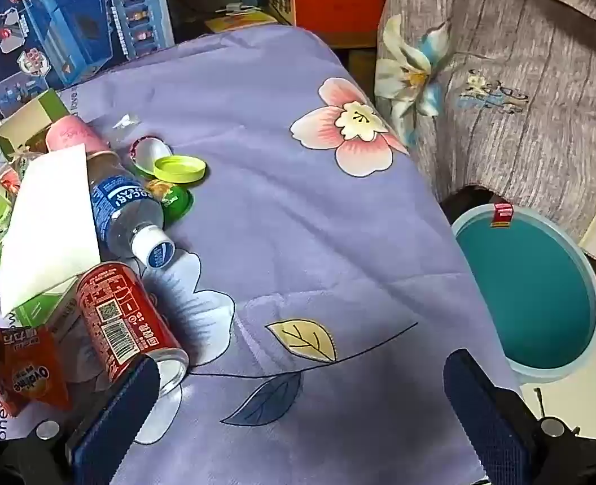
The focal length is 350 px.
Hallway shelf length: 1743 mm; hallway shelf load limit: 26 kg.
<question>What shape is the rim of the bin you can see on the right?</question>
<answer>Round</answer>
<question>In this picture, how far from the camera is point (x=497, y=114)?</question>
<answer>around 0.456 meters</answer>
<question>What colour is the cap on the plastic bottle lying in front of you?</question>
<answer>White and blue</answer>
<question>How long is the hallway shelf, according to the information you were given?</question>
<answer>The hallway shelf is 1743 mm long.</answer>
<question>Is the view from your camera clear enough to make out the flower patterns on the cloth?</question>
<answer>Yes, the image is clear enough that the printed flowers are easy to make out.</answer>
